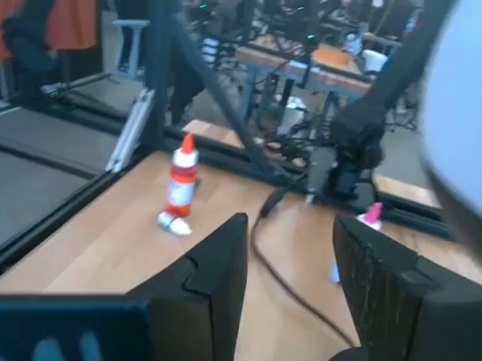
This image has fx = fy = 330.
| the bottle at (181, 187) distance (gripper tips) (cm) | 33.7 |
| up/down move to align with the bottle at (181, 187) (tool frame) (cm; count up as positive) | -10.3 |
